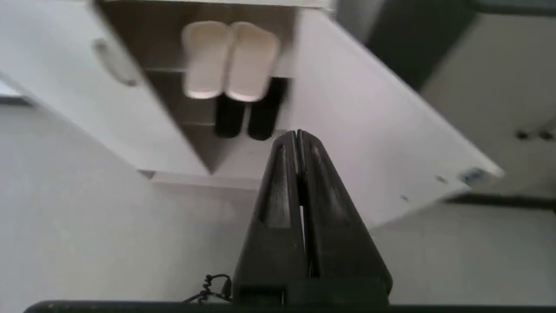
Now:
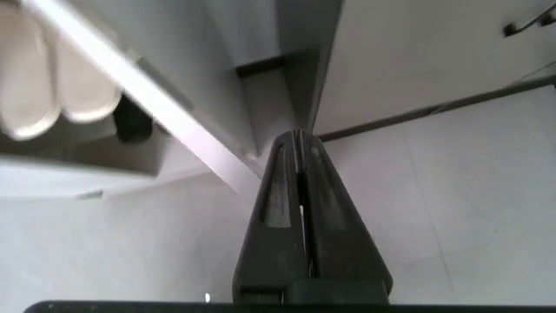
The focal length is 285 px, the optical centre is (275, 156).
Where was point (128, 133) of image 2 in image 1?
[223, 127]
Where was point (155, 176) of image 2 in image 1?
[212, 172]
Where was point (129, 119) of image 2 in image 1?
[228, 118]
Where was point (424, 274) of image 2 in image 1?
out of view
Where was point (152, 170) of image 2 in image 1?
[210, 169]
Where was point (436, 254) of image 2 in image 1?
out of view
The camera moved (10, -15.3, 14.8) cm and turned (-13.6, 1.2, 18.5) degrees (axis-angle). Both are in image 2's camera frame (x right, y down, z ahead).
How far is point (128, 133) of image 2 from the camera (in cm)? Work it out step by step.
Match in image 1: (223, 127)
Lens distortion: small
Corrected for the turn = (223, 127) rotated by (13.6, -1.2, -18.5) degrees = (196, 77)
Shift in x = 196 - 128 = 68 px
Pixels from centre = 196 - 275 = -79 px
Depth = (focal length * move right - pixels from centre * move ahead) / shift = (285 * 10 - (-79) * 14.8) / 68 = (2850 - (-1169.2)) / 68 = 4019.2 / 68 = 59.1 cm
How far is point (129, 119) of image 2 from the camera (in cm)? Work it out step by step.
Match in image 1: (228, 118)
Lens distortion: small
Corrected for the turn = (228, 118) rotated by (13.6, -1.2, -18.5) degrees = (198, 66)
Shift in x = 198 - 129 = 69 px
Pixels from centre = 198 - 275 = -77 px
Depth = (focal length * move right - pixels from centre * move ahead) / shift = (285 * 10 - (-77) * 14.8) / 69 = (2850 - (-1139.6)) / 69 = 3989.6 / 69 = 57.8 cm
